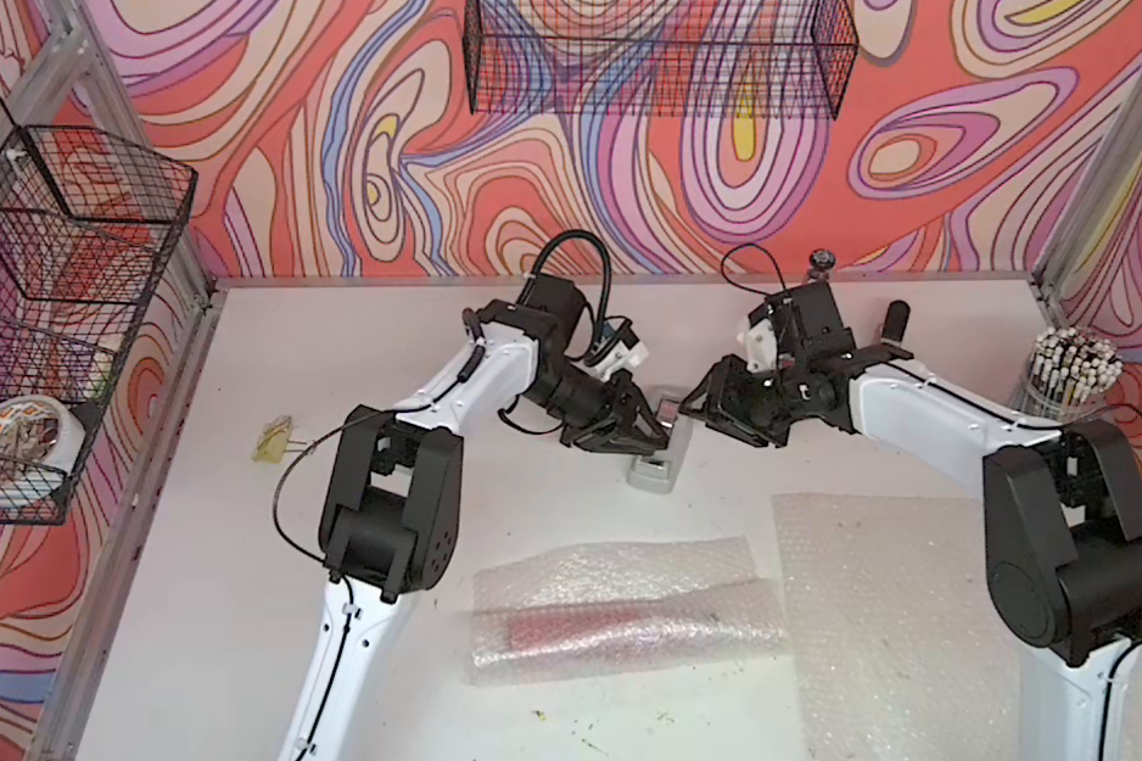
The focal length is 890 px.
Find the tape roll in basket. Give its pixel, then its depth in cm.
(17, 427), 73.6 cm
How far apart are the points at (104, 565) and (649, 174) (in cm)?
79.6
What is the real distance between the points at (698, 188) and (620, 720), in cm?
65.8
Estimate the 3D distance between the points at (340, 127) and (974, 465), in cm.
81.8
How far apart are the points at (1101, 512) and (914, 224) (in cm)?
68.9
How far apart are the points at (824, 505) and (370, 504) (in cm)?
53.9
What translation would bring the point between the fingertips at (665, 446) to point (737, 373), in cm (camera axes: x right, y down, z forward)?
6.6, -8.2, -8.7
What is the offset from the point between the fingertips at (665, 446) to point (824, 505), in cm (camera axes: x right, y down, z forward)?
17.9, 6.7, 0.5
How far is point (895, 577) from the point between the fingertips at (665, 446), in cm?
28.0
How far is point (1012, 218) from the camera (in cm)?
120.0
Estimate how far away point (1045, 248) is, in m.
1.236
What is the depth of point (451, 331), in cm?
83.4
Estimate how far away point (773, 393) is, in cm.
87.0
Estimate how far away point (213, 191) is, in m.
1.147
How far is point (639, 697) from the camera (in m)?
0.872
